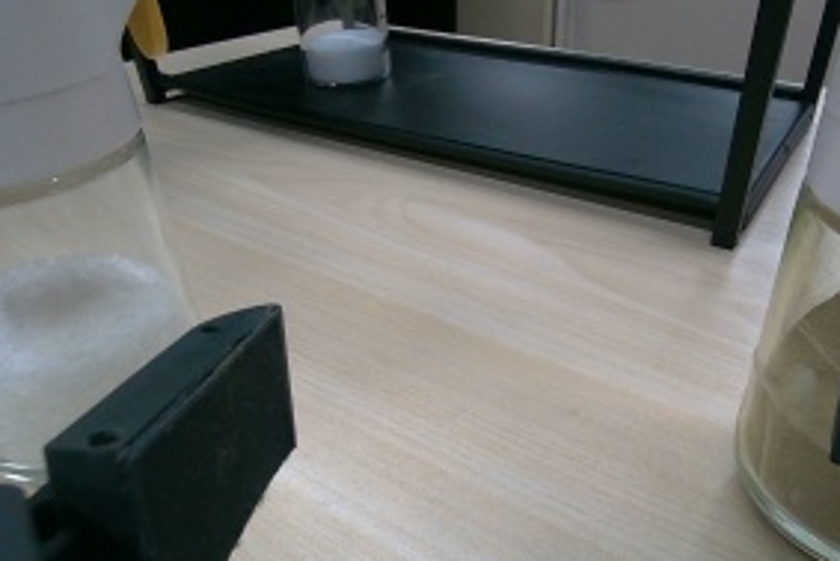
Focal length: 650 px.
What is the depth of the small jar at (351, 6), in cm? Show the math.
Actual span ≈ 5.7 cm
Opposite edges: (296, 12), (384, 3)
Span in pixels = √((384 - 296)² + (12 - 3)²) = 88 px
Distance = focal length × actual span / span in pixels = 650 × 5.7 / 88 = 42.1 cm
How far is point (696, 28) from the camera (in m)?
1.606
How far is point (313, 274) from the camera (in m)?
0.251
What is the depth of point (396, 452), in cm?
17.4
